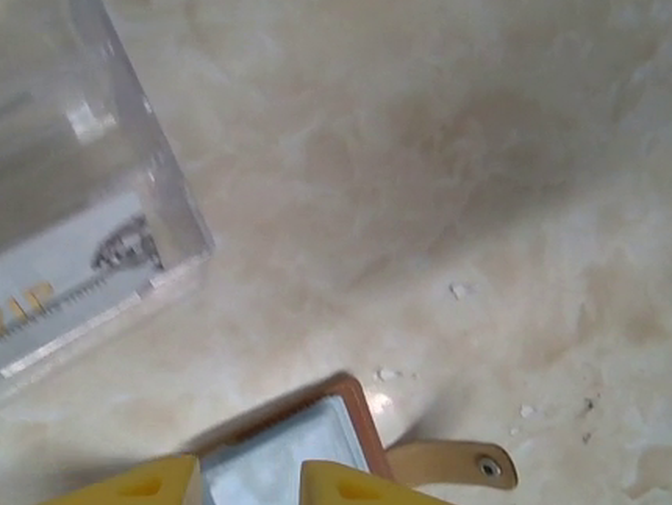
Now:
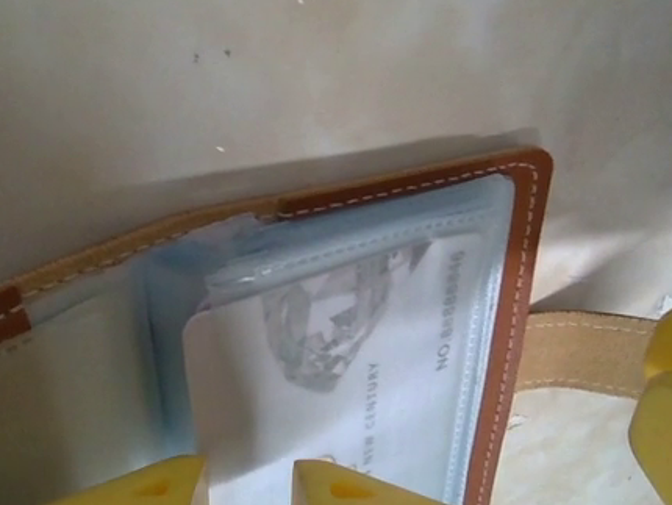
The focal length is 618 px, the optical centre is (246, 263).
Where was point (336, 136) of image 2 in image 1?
hidden
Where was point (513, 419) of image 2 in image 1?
out of view
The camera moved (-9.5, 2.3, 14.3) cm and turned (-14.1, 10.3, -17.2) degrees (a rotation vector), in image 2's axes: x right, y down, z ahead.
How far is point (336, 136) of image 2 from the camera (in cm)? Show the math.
Match in image 1: hidden, so can't triangulate
Estimated depth: about 10.0 cm
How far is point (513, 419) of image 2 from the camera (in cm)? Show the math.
Match in image 1: out of view, so can't triangulate
Estimated depth: about 15.7 cm
